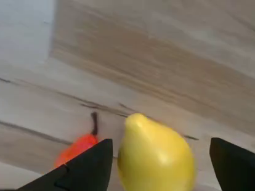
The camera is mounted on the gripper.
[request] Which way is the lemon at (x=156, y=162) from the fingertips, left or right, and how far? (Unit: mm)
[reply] left: 5 millimetres
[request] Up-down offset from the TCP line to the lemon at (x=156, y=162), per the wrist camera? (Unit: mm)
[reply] down: 7 millimetres
